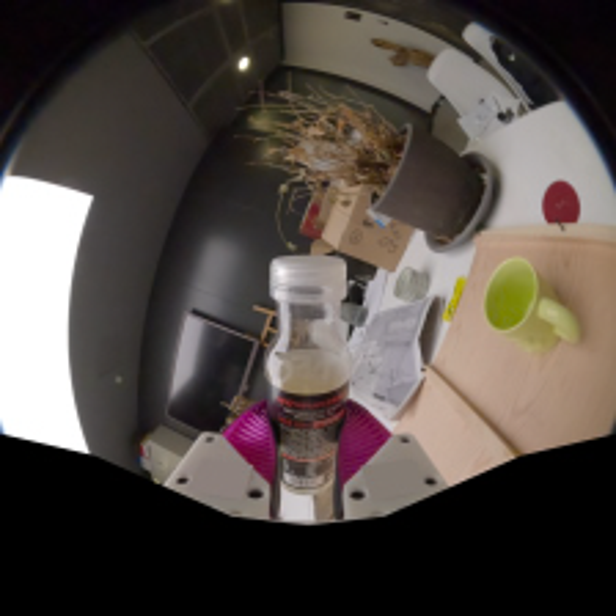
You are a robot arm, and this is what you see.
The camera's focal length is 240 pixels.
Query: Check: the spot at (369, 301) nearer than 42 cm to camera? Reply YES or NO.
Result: NO
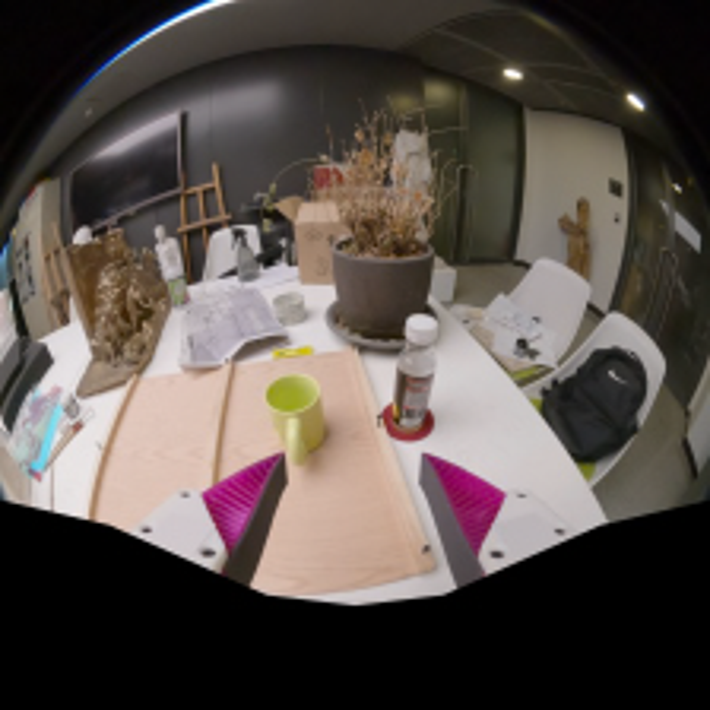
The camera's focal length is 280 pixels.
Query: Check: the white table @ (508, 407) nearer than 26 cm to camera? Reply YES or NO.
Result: NO
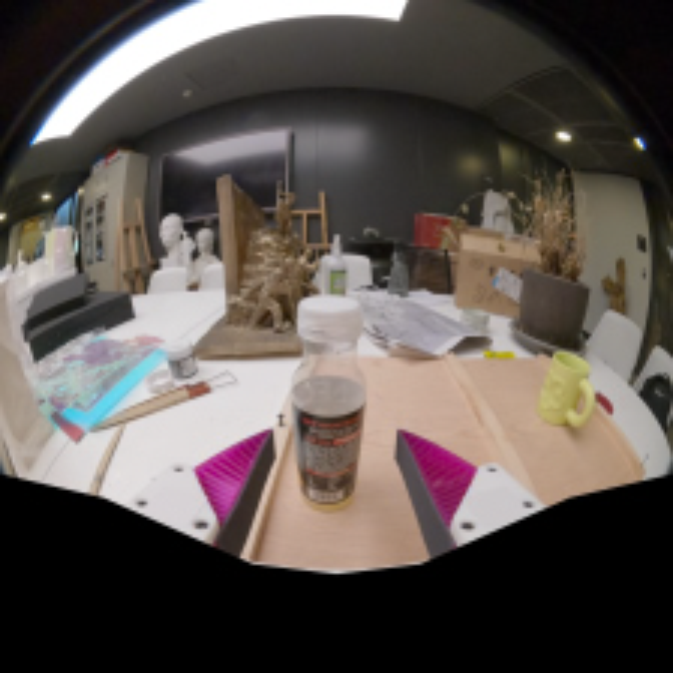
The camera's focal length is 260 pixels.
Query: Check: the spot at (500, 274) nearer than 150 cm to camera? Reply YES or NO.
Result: YES
